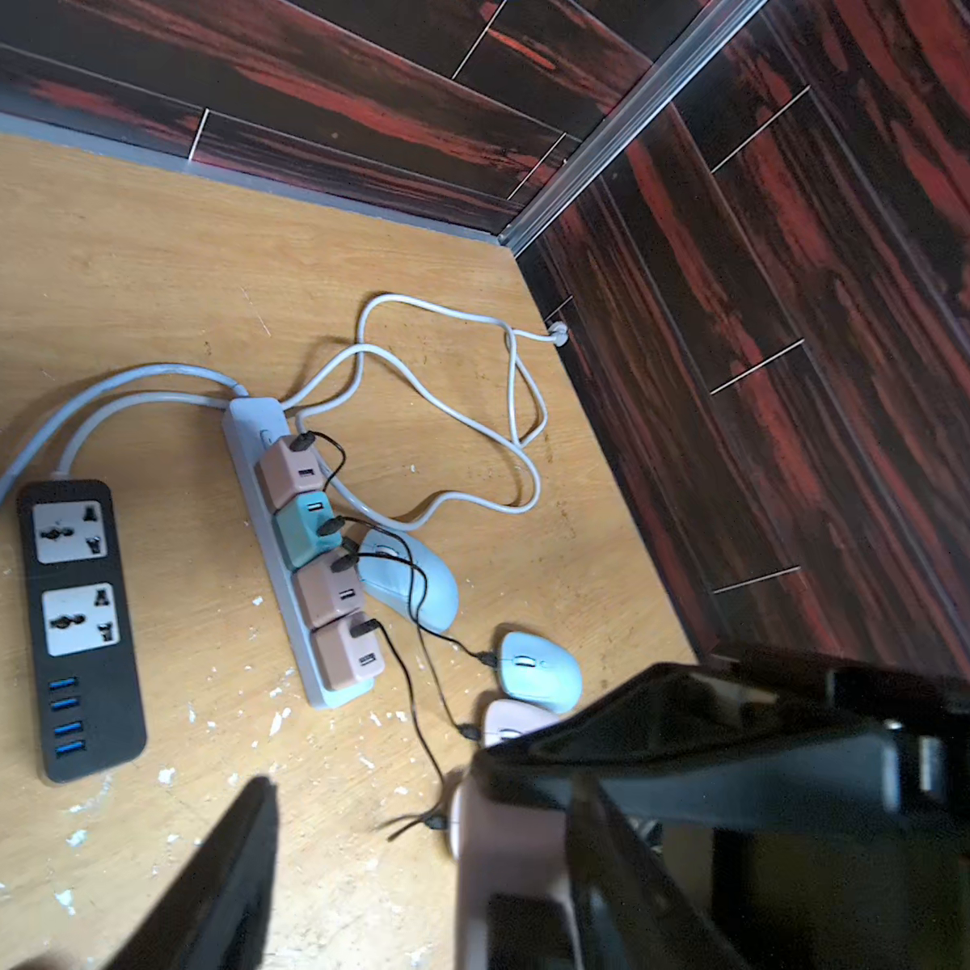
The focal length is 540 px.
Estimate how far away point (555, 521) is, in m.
0.66
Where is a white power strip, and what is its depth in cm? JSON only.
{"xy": [254, 419], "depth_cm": 42.8}
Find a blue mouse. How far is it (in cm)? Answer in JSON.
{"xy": [539, 672], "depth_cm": 50.1}
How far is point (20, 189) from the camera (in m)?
0.41
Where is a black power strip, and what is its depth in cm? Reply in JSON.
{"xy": [76, 591], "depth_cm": 31.1}
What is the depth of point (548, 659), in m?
0.51
